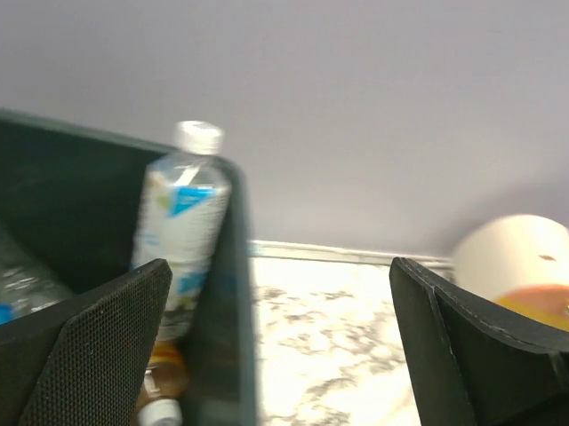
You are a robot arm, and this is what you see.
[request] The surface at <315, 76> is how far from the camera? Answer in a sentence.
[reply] The surface at <315, 76> sits 49.0 cm from the camera.
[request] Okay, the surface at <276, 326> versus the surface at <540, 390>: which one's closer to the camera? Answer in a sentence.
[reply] Out of the surface at <276, 326> and the surface at <540, 390>, closest to the camera is the surface at <540, 390>.
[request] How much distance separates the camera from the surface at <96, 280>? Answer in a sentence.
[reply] The camera depth at the surface at <96, 280> is 44.5 cm.
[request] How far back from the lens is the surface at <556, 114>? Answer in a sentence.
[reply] By my estimate, the surface at <556, 114> is 61.1 cm from the camera.
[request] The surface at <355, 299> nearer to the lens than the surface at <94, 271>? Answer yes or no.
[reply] no
